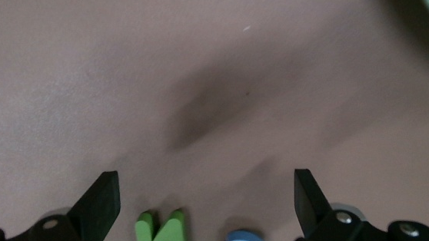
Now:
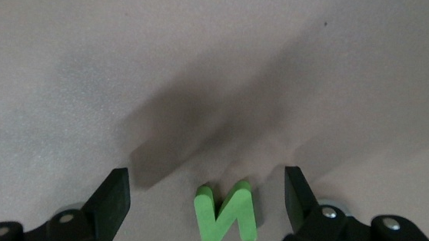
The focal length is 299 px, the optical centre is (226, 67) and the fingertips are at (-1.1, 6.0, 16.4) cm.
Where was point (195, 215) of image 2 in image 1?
[135, 236]
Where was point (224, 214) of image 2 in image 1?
[159, 237]
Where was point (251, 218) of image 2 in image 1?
out of view
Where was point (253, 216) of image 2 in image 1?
out of view
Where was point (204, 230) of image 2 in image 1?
out of view
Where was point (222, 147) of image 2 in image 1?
[162, 183]
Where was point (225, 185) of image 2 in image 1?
[163, 213]
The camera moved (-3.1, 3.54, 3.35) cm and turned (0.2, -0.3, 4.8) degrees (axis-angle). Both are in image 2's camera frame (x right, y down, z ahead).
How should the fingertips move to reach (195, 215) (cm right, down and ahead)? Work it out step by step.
Match in image 1: (135, 236)
Lens distortion: small
With the camera's turn undone = (135, 236) rotated by (-0.2, 0.3, -4.8) degrees = (151, 244)
Disparity in x = 151 - 195 = -44 px
Pixels from centre = 151 - 226 = -75 px
Depth = (focal length * move right - pixels from centre * move ahead) / disparity = (299 * (-3.1) - (-75) * 3.35) / (-44) = (-926.9 - (-251.25)) / (-44) = -675.65 / (-44) = 15.4 cm
Right of the camera = (x - centre x) * depth / focal length = (195 - 226) * 15.4 / 299 = -1.6 cm
Down from the camera = (y - centre y) * depth / focal length = (215 - 67) * 15.4 / 299 = 7.6 cm
Offset = (right, down, depth) - fingertips = (-1.6, 7.6, 15.4) - (-1.1, 6.0, 16.4) = (-0.5, 1.6, -1.0) cm
If I closed now, would that point be between the fingertips? maybe
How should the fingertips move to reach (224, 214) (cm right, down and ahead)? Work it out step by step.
Match in image 1: (159, 237)
Lens distortion: small
With the camera's turn undone = (159, 237) rotated by (-0.2, 0.3, -4.8) degrees = (175, 243)
Disparity in x = 175 - 224 = -49 px
Pixels from centre = 175 - 226 = -51 px
Depth = (focal length * move right - pixels from centre * move ahead) / disparity = (299 * (-3.1) - (-51) * 3.35) / (-49) = (-926.9 - (-170.85)) / (-49) = -756.05 / (-49) = 15.4 cm
Right of the camera = (x - centre x) * depth / focal length = (224 - 226) * 15.4 / 299 = -0.1 cm
Down from the camera = (y - centre y) * depth / focal length = (214 - 67) * 15.4 / 299 = 7.6 cm
Offset = (right, down, depth) - fingertips = (-0.1, 7.6, 15.4) - (-1.1, 6.0, 16.4) = (1.0, 1.6, -1.0) cm
If I closed now, would that point be between the fingertips? maybe
